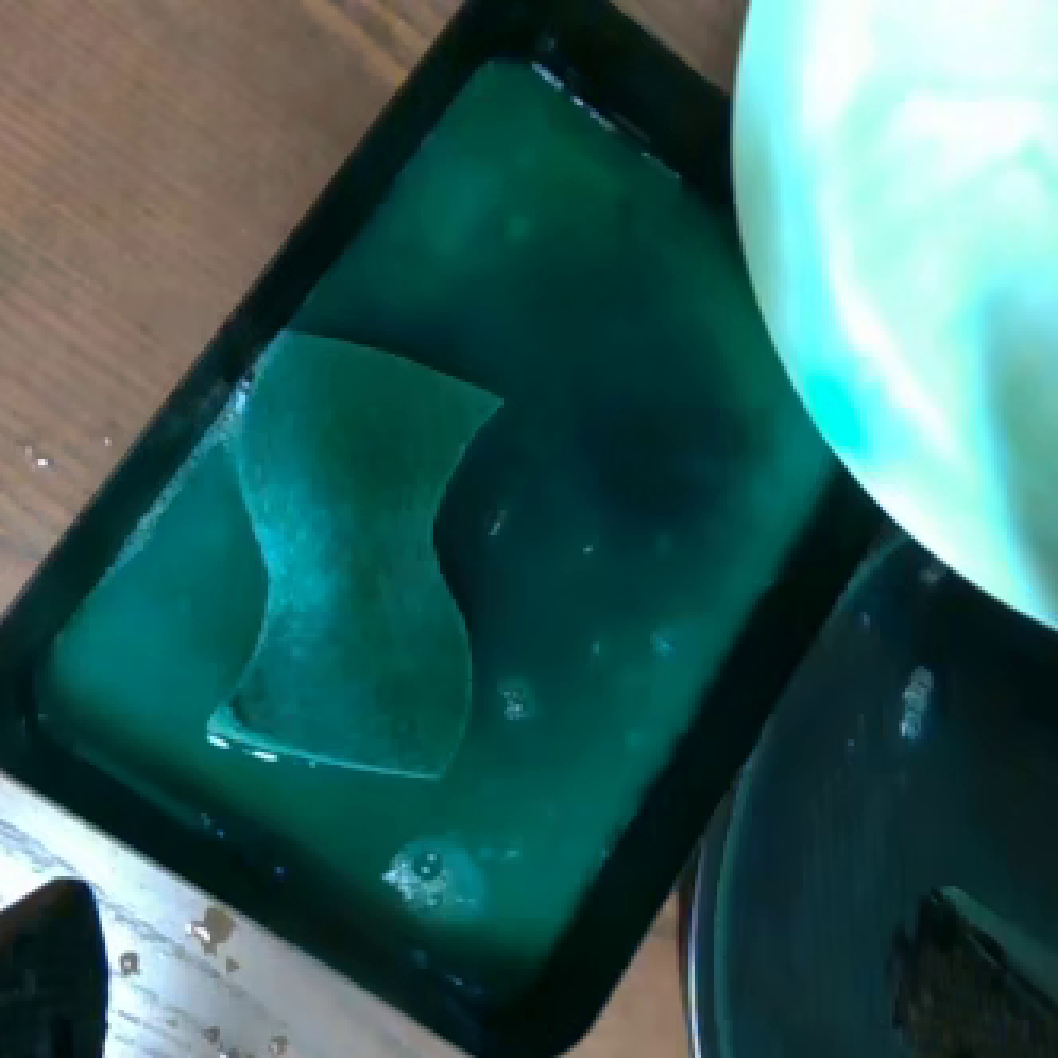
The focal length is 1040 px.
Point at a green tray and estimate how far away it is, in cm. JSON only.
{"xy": [508, 259], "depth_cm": 32.9}
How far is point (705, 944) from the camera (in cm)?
31.8
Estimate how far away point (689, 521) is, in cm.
33.6
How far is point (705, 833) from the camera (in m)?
0.29
